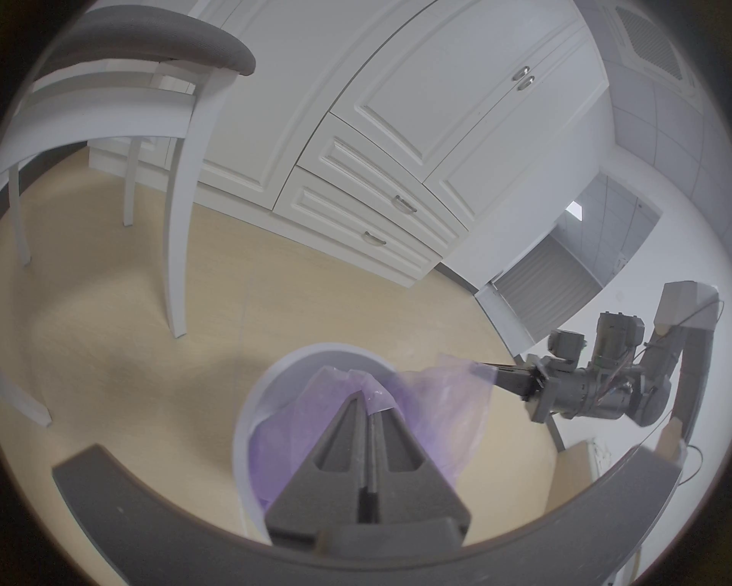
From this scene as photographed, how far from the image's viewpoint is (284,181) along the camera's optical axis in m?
0.54

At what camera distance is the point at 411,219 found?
749 mm

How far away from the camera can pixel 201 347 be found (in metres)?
0.30

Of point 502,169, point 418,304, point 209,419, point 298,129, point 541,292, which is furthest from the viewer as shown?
point 541,292

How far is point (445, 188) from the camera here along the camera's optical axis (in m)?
0.68

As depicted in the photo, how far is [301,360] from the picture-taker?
0.18 metres

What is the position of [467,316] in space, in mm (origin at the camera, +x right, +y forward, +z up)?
(862, 1555, -191)

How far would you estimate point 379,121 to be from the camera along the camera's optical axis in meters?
0.47

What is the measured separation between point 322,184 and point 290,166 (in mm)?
118

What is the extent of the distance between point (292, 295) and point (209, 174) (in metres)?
0.47

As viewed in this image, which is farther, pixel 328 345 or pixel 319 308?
pixel 319 308

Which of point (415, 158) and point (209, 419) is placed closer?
point (209, 419)

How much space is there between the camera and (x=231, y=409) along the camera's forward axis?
0.27 m

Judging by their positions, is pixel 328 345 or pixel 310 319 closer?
pixel 328 345

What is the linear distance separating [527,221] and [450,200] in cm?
164.2

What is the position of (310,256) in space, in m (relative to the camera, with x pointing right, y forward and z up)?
(-0.209, 0.732, 0.144)

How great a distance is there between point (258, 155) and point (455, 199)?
2.385ft

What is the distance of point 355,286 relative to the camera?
786 millimetres

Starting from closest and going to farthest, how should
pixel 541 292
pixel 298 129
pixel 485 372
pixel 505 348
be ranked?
pixel 485 372 → pixel 298 129 → pixel 505 348 → pixel 541 292

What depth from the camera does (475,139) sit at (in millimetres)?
538

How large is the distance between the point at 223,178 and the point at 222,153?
0.08 m

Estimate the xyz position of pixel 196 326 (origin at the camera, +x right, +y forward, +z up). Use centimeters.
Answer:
(-34.2, 32.0, -6.6)

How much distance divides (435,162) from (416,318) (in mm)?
672
